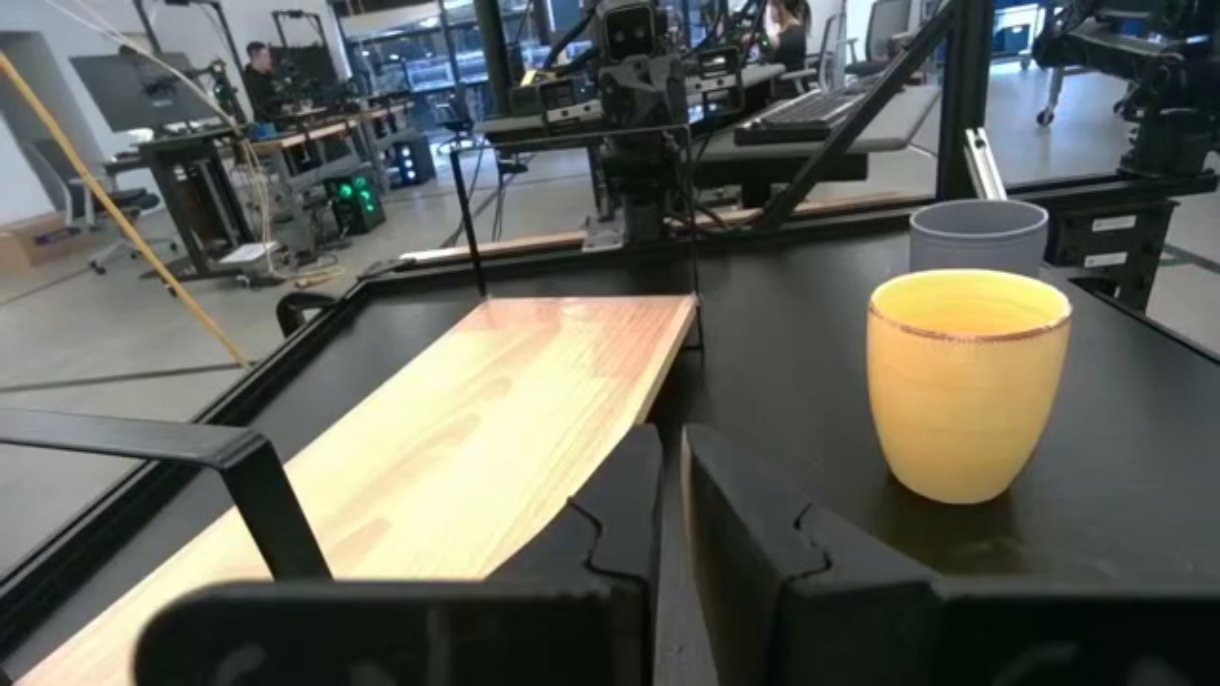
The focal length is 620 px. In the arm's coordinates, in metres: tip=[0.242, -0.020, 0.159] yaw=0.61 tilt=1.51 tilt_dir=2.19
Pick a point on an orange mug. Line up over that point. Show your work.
Orange mug: at (967, 382)
Where the gripper would land: below the picture
Gap right in the picture ≈ 0.140 m
Gap up in the picture ≈ 0.155 m
Picture right, in the arm's axes = (cos(yaw), sin(yaw)) = (cos(0.61), sin(0.61)) = (0.820, 0.573)
Picture up, in the arm's axes = (-sin(yaw), cos(yaw)) = (-0.573, 0.820)
Move = gap right × picture right + gap up × picture up = 0.140 × (0.820, 0.573) + 0.155 × (-0.573, 0.820) = (0.026, 0.207) m
Goal = tip + move = (0.242, -0.020) + (0.026, 0.207) = (0.268, 0.187) m
Distance to move = √(0.026² + 0.207²) = 0.209 m
Lined up before moving (within 0.02 m)? 0.209 ≥ 0.02, so no
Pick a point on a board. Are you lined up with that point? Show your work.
Board: at (458, 439)
Where the gripper would land: below the picture
Gap right in the picture ≈ -0.123 m
Gap up in the picture ≈ 0.229 m
Picture right, in the arm's axes = (cos(yaw), sin(yaw)) = (cos(0.61), sin(0.61)) = (0.820, 0.573)
Picture up, in the arm's axes = (-sin(yaw), cos(yaw)) = (-0.573, 0.820)
Move = gap right × picture right + gap up × picture up = -0.123 × (0.820, 0.573) + 0.229 × (-0.573, 0.820) = (-0.232, 0.117) m
Goal = tip + move = (0.242, -0.020) + (-0.232, 0.117) = (0.010, 0.097) m
Distance to move = √((-0.232)² + 0.117²) = 0.260 m
Lined up (within 0.02 m)? 0.260 ≥ 0.02, so no
